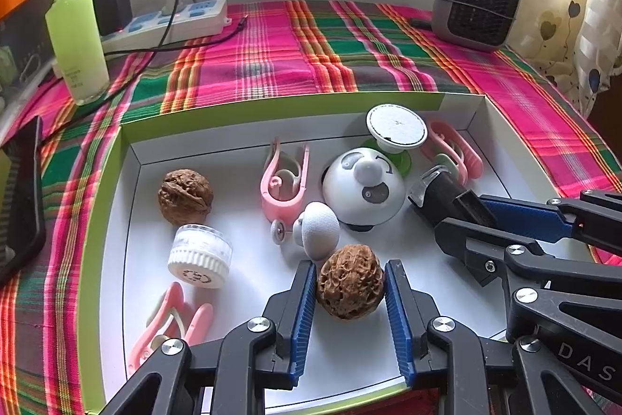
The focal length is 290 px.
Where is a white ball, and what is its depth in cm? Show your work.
Pixel: (319, 229)
Edge pixels: (303, 250), (332, 212)
Apparent size = √((332 − 303)² + (250 − 212)²) = 48 px
Real size ≈ 2.1 cm
Depth = focal length × real size / apparent size = 290 × 2.1 / 48 = 12.7 cm
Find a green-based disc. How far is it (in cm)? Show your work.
Pixel: (397, 125)
Edge pixels: (366, 123), (417, 148)
Apparent size = √((417 − 366)² + (148 − 123)²) = 57 px
Real size ≈ 2.9 cm
Depth = focal length × real size / apparent size = 290 × 2.9 / 57 = 14.8 cm
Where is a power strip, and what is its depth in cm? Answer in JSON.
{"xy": [196, 23], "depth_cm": 24.8}
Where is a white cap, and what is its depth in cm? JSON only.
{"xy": [199, 252], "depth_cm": 10.0}
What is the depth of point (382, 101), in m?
0.168
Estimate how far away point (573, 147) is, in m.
0.240
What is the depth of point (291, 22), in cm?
30.4
